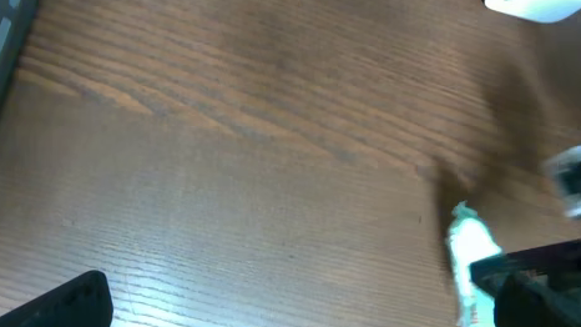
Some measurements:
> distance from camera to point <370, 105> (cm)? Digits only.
37.6
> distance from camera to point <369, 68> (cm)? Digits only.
37.6
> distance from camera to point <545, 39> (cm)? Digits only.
40.5
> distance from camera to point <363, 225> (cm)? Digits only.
37.2
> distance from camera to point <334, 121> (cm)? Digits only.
37.0
